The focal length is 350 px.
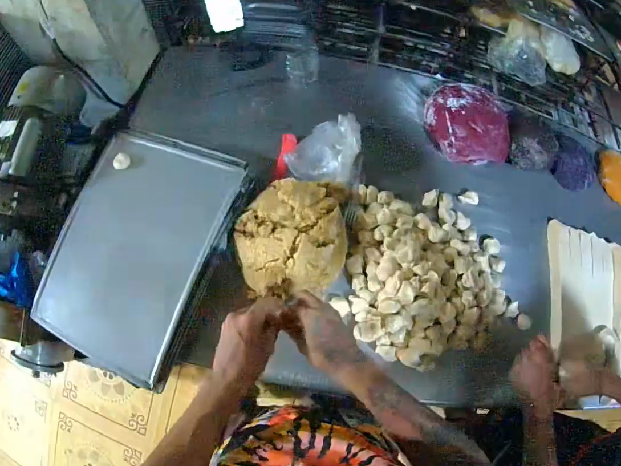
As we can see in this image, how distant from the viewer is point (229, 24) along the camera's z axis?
25.92 inches

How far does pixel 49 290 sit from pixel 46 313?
48mm

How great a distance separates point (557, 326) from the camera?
0.613 meters

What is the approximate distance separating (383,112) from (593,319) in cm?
70.2

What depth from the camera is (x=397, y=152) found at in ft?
2.475

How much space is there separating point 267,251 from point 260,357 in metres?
0.210

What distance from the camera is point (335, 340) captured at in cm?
45.6

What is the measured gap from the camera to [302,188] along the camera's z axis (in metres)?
0.638

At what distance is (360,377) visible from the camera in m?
0.438

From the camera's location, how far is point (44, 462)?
108.0 cm

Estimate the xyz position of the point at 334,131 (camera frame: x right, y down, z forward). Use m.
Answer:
(0.054, -0.223, 0.748)

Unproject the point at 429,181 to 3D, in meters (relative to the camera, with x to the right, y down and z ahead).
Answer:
(0.264, -0.116, 0.745)

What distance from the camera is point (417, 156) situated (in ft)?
2.478

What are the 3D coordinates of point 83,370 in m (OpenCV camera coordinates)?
(-0.996, 0.582, 1.212)

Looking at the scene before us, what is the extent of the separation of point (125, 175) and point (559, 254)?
96.9 centimetres

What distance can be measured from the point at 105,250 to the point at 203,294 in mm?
224

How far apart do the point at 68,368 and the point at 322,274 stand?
1.325m

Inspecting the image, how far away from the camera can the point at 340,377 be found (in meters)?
0.446
